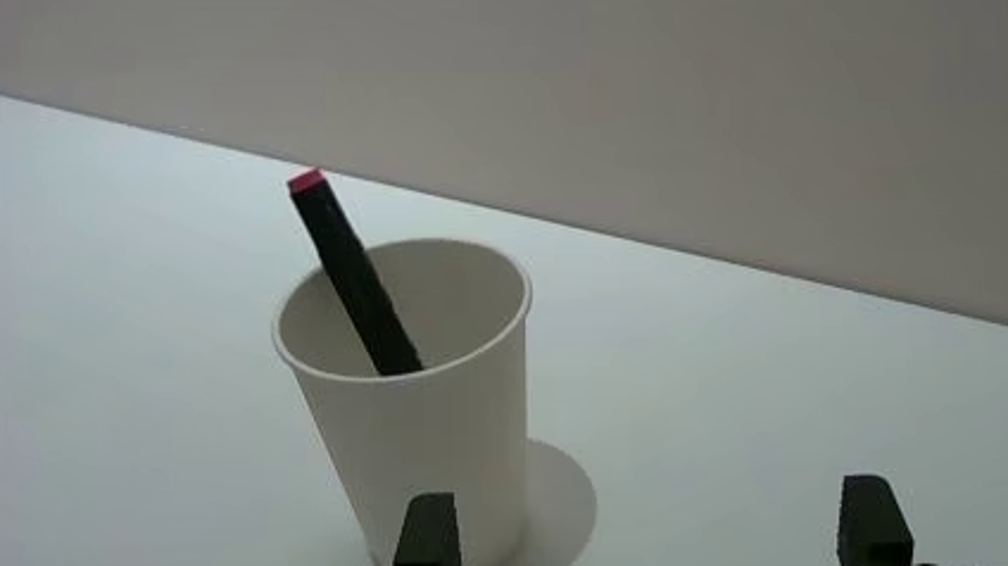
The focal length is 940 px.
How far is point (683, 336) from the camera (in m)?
0.491
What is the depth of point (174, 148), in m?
0.705
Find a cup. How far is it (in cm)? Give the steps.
Position in the image: (436, 429)
Endpoints: (307, 404), (523, 411)
Size in pixels = √((523 - 307)² + (411 - 404)²) = 216 px
Real size ≈ 7.4 cm
Depth = focal length × real size / size in pixels = 940 × 7.4 / 216 = 32.2 cm
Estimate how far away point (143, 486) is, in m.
0.419
